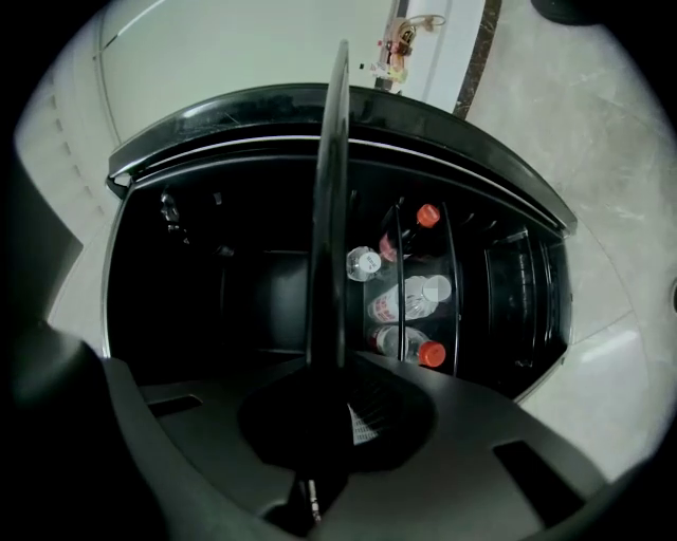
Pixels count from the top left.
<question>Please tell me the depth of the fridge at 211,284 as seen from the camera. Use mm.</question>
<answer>354 mm</answer>
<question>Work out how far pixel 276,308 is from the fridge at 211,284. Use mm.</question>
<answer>188 mm</answer>
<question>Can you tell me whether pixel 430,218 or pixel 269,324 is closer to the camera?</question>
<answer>Pixel 430,218</answer>
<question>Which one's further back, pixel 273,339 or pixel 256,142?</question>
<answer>Pixel 273,339</answer>
